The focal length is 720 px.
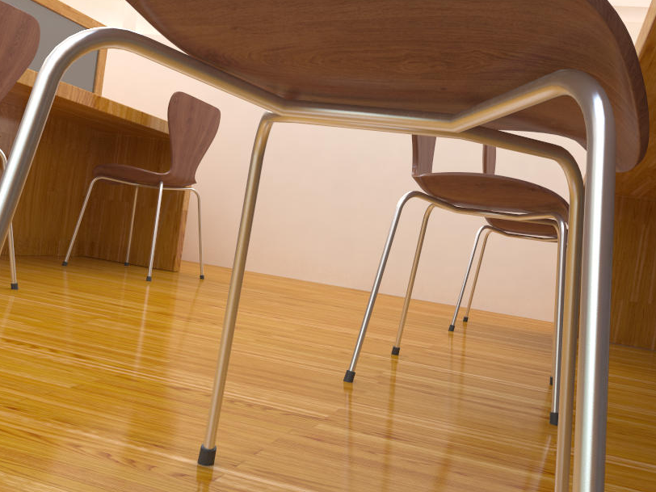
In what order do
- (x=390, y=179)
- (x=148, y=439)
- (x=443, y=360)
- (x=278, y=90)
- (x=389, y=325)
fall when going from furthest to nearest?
1. (x=390, y=179)
2. (x=389, y=325)
3. (x=443, y=360)
4. (x=148, y=439)
5. (x=278, y=90)

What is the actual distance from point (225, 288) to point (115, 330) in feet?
4.01

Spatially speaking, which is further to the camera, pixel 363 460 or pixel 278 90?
pixel 363 460

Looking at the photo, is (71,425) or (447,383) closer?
(71,425)

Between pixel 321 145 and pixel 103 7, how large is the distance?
1745 millimetres

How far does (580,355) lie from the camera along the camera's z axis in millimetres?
297

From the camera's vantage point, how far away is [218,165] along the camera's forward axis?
12.6ft

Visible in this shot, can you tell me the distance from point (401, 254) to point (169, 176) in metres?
1.33

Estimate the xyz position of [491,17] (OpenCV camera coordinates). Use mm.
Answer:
(76, -106, 336)

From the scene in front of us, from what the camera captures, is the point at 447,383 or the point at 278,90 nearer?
the point at 278,90

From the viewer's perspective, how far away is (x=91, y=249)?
318 cm

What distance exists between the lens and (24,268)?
236cm

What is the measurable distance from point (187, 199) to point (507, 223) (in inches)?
55.3

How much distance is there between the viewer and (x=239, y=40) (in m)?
0.40

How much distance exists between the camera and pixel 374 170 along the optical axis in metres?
3.60

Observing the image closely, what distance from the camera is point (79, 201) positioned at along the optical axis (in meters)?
3.10

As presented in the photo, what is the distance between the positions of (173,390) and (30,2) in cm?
223

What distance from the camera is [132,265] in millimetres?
3088

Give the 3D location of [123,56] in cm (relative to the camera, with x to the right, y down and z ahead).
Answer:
(-115, -106, 404)

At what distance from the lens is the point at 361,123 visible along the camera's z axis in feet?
1.60

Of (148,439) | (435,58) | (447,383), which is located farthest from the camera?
(447,383)

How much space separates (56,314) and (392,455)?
95 cm

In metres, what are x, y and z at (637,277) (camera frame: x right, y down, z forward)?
(1.16, 0.12, 2.69)
